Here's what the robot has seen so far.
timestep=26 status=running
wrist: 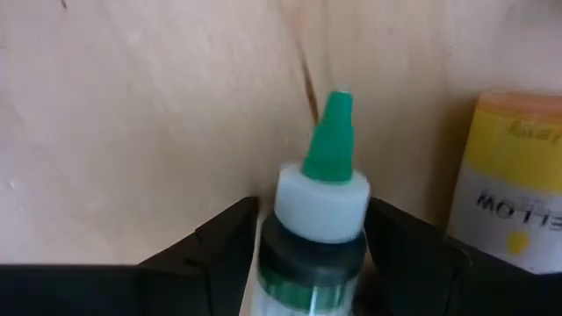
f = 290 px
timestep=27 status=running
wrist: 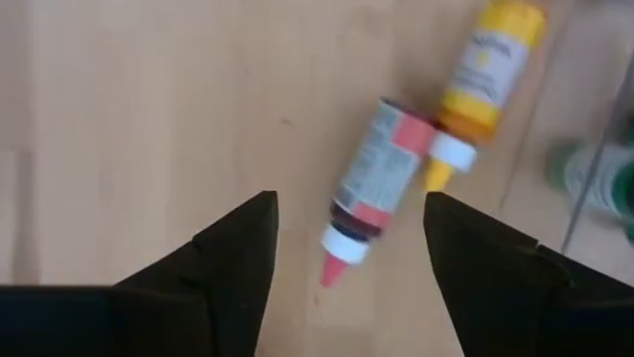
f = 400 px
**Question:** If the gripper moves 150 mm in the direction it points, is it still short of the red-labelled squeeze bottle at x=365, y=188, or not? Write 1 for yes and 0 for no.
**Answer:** 0

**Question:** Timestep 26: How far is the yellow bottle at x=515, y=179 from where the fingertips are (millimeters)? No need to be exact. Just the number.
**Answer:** 64

